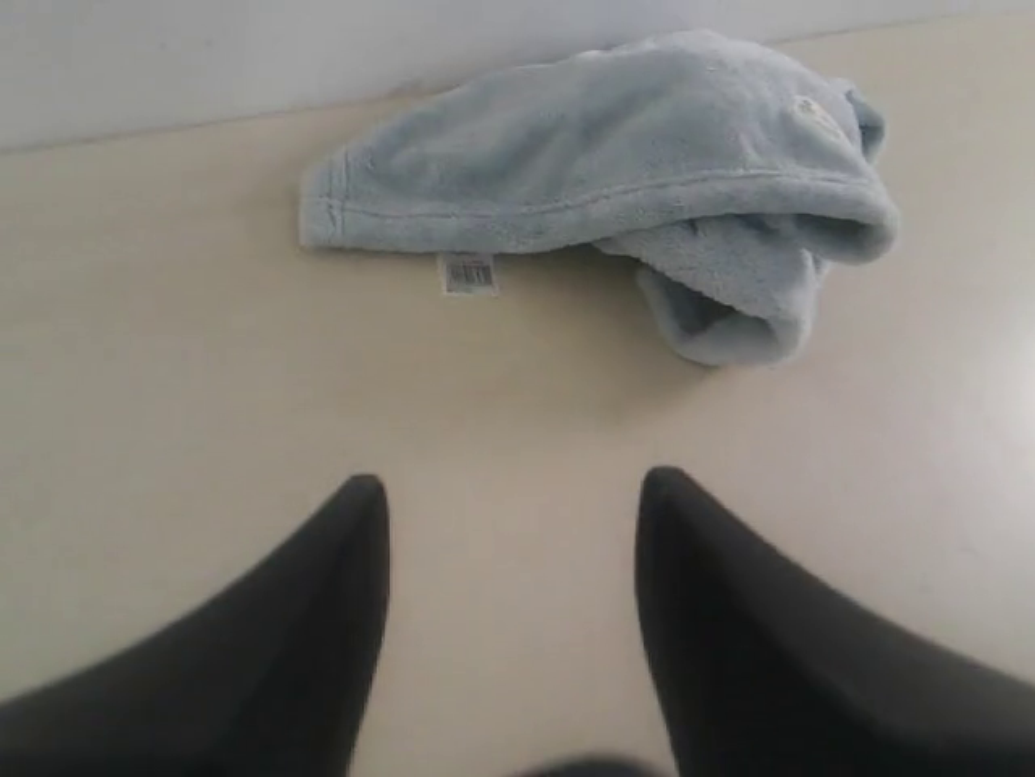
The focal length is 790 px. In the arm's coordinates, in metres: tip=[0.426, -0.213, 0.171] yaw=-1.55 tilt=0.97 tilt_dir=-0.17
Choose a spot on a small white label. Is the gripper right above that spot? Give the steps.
Small white label: pixel (469, 272)
Spot straight below the gripper: (369, 739)
Gap right in the picture ≈ 0.027 m
Gap up in the picture ≈ 0.211 m
Picture right, in the arm's axes = (cos(yaw), sin(yaw)) = (cos(-1.55), sin(-1.55)) = (0.021, -1.000)
Picture up, in the arm's axes = (-sin(yaw), cos(yaw)) = (1.000, 0.021)
Move = gap right * picture right + gap up * picture up = 0.027 * (0.021, -1.000) + 0.211 * (1.000, 0.021) = (0.212, -0.023) m
New position = tip + move = (0.426, -0.213) + (0.212, -0.023) = (0.638, -0.236) m
Distance to move = sqrt(0.212^2 + (-0.023)^2) = 0.213 m
Lined up (within 0.02 m)? 0.213 >= 0.02, so no
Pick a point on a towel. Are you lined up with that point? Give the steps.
Towel: pixel (615, 156)
Spot straight below the gripper: (369, 739)
Gap right in the picture ≈ 0.082 m
Gap up in the picture ≈ 0.245 m
Picture right, in the arm's axes = (cos(yaw), sin(yaw)) = (cos(-1.55), sin(-1.55)) = (0.021, -1.000)
Picture up, in the arm's axes = (-sin(yaw), cos(yaw)) = (1.000, 0.021)
Move = gap right * picture right + gap up * picture up = 0.082 * (0.021, -1.000) + 0.245 * (1.000, 0.021) = (0.247, -0.077) m
New position = tip + move = (0.426, -0.213) + (0.247, -0.077) = (0.673, -0.290) m
Distance to move = sqrt(0.247^2 + (-0.077)^2) = 0.259 m
Lined up (within 0.02 m)? 0.259 >= 0.02, so no
